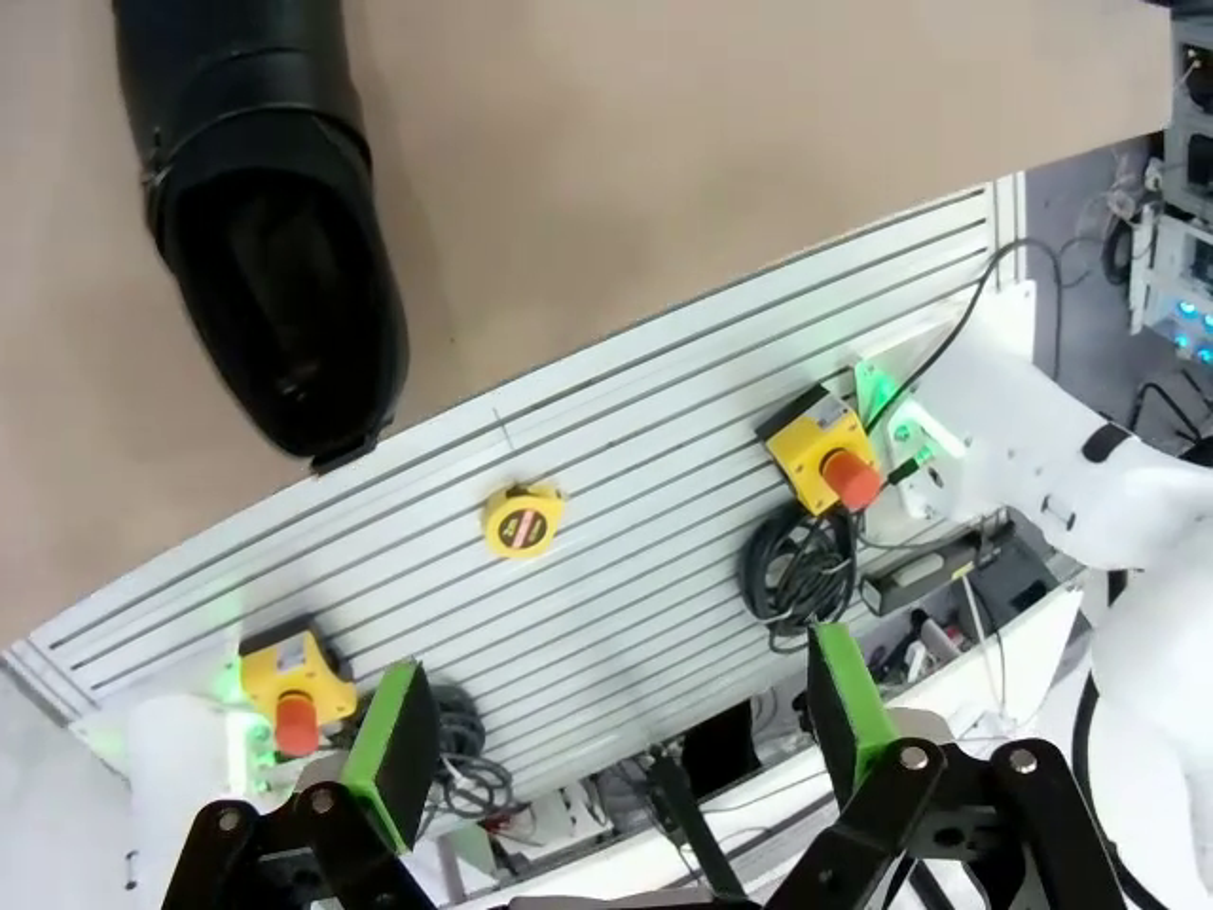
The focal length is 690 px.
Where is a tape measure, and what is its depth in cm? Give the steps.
Pixel: (520, 512)
Endpoints: (484, 521), (558, 521)
Apparent size = 558 - 484 = 74 px
Actual size ≈ 5.8 cm
Distance = focal length × actual size / apparent size = 690 × 5.8 / 74 = 54.1 cm
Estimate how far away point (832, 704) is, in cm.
11.7
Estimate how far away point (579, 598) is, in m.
0.632
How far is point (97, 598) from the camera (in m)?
0.453
